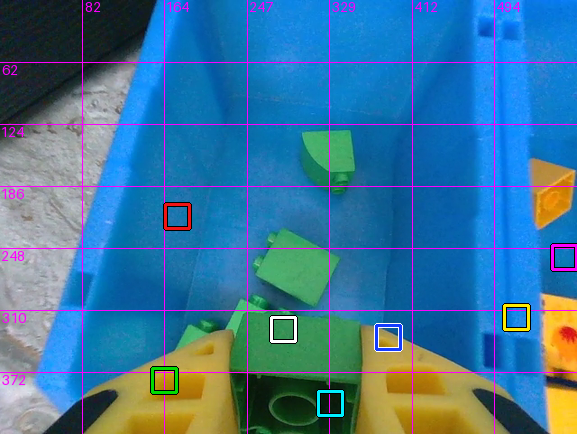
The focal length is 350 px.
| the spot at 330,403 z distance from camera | 3 in |
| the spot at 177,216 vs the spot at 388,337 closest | The spot at 388,337 |
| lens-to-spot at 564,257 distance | 9 in |
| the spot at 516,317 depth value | 5 in |
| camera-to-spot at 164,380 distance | 3 in |
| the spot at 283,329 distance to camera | 3 in |
